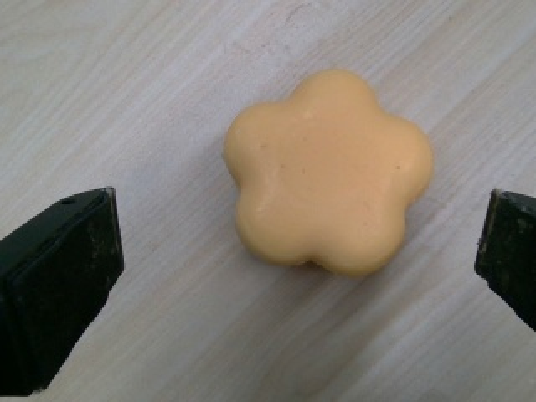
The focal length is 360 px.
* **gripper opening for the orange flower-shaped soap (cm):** 5.6
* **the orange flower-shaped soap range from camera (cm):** 10.3
